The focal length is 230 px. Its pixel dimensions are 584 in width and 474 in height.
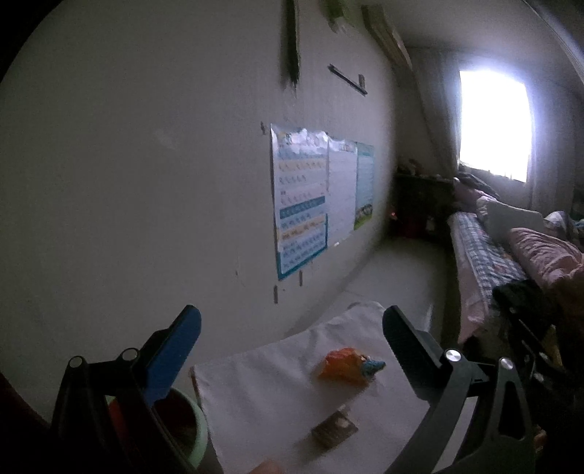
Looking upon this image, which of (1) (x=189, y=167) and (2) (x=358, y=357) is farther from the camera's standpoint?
(1) (x=189, y=167)

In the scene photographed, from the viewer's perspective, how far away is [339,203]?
46.68 inches

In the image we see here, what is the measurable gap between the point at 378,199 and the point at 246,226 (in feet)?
4.842

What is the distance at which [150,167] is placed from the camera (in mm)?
402

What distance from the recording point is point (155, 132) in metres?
0.384

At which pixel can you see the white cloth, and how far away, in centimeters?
(263, 394), 37.8 centimeters

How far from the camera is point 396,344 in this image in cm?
9.1

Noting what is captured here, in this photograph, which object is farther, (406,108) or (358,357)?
(406,108)

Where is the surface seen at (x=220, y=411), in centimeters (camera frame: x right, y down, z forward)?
(-13.7, 31.6, 32.9)

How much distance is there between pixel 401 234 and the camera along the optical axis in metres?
2.411

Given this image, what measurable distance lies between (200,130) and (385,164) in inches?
70.75

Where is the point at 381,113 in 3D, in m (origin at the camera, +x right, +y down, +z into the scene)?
(0.762, -1.138, 1.569)

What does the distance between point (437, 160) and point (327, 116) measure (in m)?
1.941

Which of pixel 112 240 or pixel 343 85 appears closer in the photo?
pixel 112 240

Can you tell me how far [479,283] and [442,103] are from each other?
2.343 metres

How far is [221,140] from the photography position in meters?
0.533

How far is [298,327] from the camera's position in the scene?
110.0 centimetres

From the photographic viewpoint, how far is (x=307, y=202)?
0.933m
